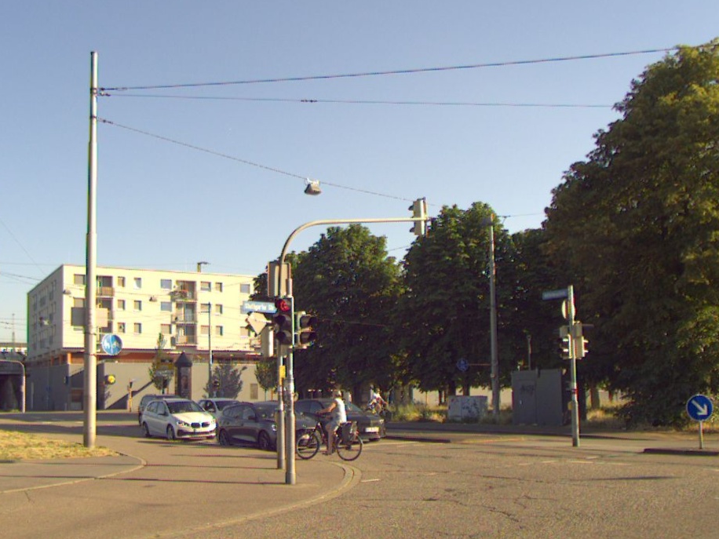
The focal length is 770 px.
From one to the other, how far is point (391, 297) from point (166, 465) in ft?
149

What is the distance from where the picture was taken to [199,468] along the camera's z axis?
1426 cm

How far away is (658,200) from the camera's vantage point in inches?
1342

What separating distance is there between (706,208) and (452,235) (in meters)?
19.9

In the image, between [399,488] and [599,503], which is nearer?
[599,503]

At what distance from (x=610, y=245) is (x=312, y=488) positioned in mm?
24667

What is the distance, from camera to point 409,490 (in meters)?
11.7

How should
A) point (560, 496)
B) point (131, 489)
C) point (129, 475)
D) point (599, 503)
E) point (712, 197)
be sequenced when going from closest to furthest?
point (599, 503) → point (560, 496) → point (131, 489) → point (129, 475) → point (712, 197)

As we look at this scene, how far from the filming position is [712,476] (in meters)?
12.5

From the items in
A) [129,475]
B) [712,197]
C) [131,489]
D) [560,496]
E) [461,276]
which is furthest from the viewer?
[461,276]

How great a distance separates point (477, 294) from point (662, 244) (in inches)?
645

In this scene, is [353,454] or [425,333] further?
[425,333]

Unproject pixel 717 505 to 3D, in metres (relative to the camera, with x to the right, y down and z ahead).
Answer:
(4.30, 2.77, 9.78)

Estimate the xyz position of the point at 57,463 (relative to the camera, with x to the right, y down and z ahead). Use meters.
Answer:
(-5.97, 3.67, 14.45)

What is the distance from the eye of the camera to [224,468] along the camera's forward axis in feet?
46.7

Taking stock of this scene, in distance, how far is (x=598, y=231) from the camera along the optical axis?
33948 millimetres

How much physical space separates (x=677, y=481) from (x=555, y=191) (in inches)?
939

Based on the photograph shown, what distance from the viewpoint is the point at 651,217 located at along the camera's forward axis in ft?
116

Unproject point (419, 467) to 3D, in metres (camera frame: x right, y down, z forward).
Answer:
(1.14, 3.66, 14.81)

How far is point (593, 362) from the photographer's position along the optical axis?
3767cm

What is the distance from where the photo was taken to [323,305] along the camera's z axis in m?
54.8

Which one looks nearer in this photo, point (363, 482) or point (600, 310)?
point (363, 482)

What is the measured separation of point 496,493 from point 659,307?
2497cm
